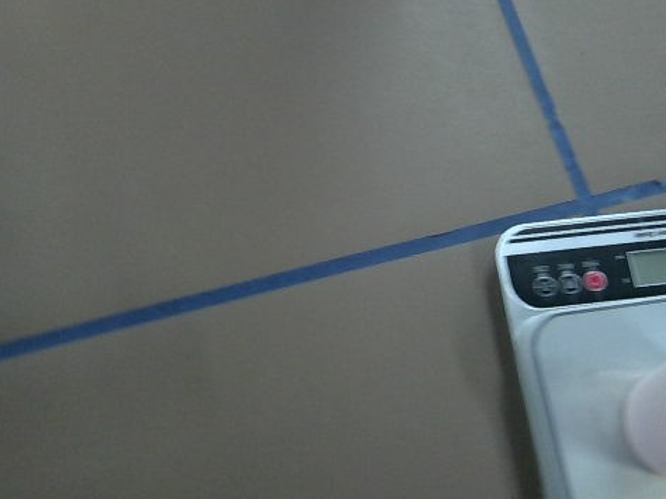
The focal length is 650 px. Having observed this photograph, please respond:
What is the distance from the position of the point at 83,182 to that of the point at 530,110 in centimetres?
29.1

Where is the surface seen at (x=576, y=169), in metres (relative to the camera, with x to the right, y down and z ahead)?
(0.156, -0.051, 0.412)

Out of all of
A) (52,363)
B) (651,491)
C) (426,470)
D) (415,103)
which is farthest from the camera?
(415,103)

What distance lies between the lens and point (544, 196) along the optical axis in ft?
1.338

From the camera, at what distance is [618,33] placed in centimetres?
43.7

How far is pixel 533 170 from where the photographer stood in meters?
0.413

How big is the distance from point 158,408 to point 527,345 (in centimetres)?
21.3

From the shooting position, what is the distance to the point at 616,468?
33.2 cm

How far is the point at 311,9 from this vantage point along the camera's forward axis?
0.449 meters

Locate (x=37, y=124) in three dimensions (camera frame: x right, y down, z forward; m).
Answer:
(-0.192, -0.081, 0.434)

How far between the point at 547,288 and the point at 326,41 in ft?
0.717

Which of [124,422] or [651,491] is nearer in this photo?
[651,491]

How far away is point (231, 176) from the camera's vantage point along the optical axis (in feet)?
1.376

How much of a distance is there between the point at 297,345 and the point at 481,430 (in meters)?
0.118

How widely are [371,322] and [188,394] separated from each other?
0.376 ft

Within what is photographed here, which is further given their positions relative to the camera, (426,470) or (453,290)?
(453,290)

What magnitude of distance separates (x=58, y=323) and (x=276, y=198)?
150 mm

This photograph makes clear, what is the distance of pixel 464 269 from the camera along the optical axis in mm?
397

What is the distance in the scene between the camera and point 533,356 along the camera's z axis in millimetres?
350

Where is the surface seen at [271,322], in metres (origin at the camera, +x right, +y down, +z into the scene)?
(-0.037, 0.044, 0.393)

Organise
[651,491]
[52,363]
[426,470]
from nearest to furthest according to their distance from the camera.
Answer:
[651,491]
[426,470]
[52,363]

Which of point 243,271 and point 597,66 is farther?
point 597,66

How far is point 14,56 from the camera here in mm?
447
